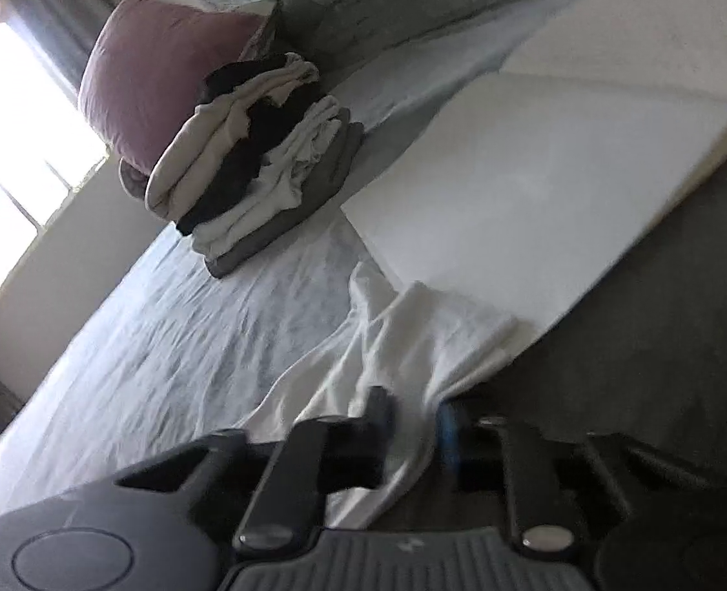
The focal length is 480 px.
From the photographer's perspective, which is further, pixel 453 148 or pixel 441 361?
pixel 453 148

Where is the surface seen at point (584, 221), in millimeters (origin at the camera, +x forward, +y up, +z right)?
(162, 27, 81)

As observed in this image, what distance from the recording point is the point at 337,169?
0.465 metres

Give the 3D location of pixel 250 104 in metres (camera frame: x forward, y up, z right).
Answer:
(0.406, 0.172, -0.106)

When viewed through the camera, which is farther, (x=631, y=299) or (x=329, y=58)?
(x=329, y=58)

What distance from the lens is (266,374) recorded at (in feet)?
0.901

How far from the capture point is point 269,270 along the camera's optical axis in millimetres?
397

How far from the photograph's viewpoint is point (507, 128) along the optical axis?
252 millimetres

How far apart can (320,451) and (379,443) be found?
1.7 centimetres

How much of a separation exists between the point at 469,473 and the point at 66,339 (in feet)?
9.477

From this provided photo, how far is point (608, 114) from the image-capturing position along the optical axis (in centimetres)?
19.4

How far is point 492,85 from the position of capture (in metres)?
0.310

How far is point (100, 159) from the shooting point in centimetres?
238.8

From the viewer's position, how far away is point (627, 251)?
0.465 feet

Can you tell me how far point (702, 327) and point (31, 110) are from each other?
308.6 centimetres

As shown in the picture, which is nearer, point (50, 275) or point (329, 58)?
point (329, 58)

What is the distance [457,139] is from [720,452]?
0.792 feet
